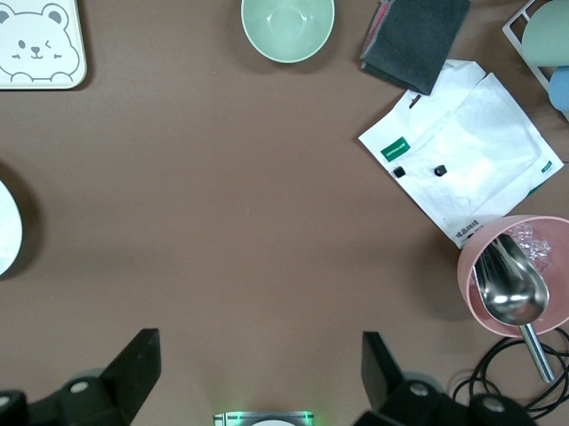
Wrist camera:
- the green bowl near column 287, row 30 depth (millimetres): 480
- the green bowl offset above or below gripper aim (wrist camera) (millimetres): up by 280
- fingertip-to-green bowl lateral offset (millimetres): right by 15
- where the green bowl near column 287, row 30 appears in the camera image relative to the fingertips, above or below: above
